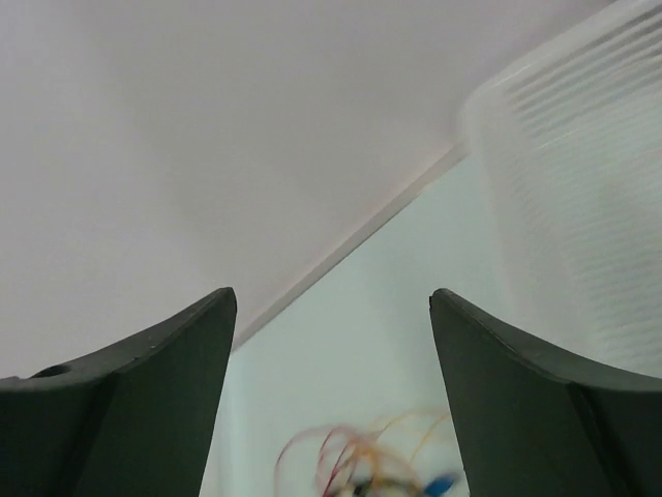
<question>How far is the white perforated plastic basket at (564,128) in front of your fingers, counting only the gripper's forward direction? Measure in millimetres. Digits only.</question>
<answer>304</answer>
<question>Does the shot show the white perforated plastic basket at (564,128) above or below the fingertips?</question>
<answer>above</answer>
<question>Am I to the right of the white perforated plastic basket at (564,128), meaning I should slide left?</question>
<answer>no</answer>
